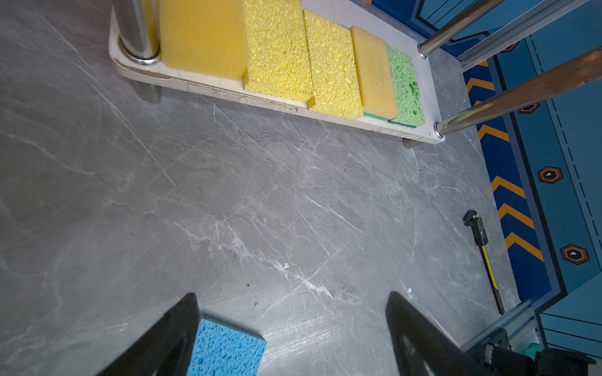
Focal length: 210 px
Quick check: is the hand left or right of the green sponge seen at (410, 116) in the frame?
left
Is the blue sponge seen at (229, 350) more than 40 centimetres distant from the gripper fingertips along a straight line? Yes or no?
no
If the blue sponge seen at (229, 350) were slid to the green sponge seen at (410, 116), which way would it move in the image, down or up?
up
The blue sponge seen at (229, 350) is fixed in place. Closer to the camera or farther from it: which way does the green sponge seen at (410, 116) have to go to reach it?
closer
